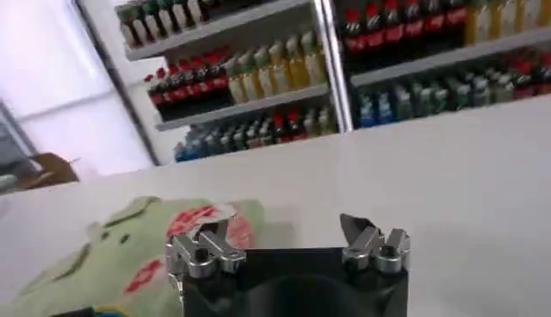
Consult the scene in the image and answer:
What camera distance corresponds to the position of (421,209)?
0.32 meters

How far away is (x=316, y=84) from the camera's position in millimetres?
1212

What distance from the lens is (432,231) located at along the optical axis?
28.8 centimetres

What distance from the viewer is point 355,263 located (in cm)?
14.0

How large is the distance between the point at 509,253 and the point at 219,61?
1.28 meters

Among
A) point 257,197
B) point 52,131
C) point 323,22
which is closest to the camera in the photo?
point 257,197

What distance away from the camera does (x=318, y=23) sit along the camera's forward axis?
3.323 ft

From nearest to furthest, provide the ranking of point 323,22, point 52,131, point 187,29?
point 323,22, point 187,29, point 52,131

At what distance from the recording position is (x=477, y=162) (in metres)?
0.36

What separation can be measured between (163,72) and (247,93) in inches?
18.01

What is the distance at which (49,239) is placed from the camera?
0.51 metres

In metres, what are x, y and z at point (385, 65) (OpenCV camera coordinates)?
(0.419, -0.386, 1.120)

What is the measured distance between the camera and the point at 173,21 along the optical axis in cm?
125.7

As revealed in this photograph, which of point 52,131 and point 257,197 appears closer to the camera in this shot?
point 257,197

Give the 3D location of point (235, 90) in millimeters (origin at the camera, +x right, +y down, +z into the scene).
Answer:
(-198, -337, 1301)

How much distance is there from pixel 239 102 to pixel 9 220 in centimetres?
90.2

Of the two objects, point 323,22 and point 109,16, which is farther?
point 109,16

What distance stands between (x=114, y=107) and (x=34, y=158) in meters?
0.99

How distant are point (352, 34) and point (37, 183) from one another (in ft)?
8.47

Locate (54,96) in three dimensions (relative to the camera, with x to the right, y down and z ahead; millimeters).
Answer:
(-1772, -536, 2228)

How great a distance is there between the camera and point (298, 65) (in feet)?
3.95

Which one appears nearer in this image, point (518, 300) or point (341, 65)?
point (518, 300)

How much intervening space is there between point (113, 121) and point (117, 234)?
7.142ft
